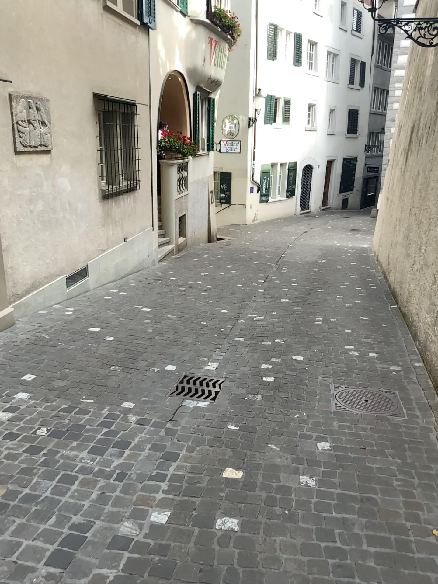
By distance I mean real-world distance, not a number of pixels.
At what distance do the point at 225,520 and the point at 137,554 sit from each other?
0.45m

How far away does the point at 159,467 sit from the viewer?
273cm

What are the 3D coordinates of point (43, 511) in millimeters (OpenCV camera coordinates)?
(-828, 1068, 2301)

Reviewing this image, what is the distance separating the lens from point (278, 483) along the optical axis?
2.61 m

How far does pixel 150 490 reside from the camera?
2521mm

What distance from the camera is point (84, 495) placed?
2.44m

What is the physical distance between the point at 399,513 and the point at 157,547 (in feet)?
3.88

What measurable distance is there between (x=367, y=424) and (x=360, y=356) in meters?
1.39

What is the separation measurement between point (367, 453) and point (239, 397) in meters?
1.10

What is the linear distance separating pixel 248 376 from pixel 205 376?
1.22 ft

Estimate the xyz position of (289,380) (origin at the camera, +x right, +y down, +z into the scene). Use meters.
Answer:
(0.60, 0.80, 4.08)

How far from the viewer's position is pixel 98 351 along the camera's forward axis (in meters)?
4.53

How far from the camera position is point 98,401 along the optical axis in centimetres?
352

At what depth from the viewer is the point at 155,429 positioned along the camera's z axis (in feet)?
10.4

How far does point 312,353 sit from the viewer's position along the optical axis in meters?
4.70

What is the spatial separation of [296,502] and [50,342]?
304 centimetres

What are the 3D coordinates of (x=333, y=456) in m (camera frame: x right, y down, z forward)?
(0.69, 1.02, 2.91)

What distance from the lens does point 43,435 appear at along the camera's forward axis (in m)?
2.98
